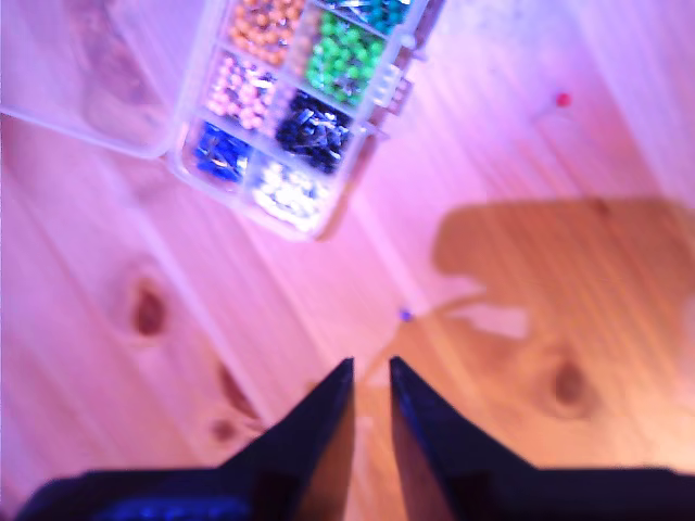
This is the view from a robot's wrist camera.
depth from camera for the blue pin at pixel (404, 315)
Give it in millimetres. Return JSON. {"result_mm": 195}
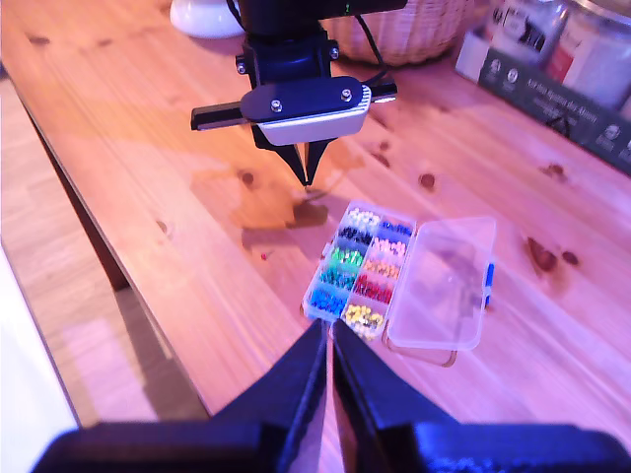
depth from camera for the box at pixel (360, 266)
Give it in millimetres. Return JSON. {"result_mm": 372}
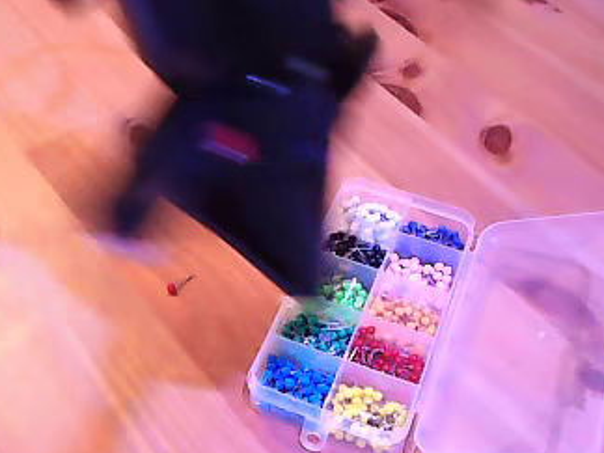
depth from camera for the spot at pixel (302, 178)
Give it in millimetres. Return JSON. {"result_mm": 249}
